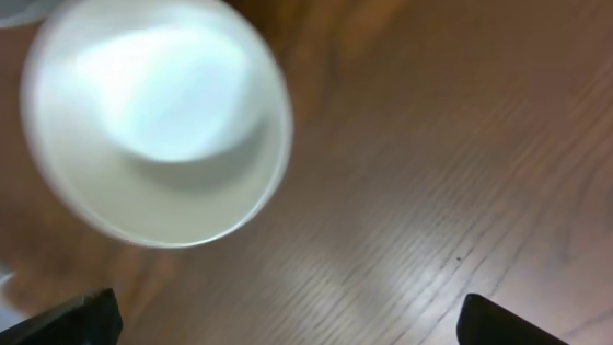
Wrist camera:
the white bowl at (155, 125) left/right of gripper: Left.
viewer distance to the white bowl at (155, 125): 20.3 cm.
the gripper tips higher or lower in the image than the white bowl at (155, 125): Lower.
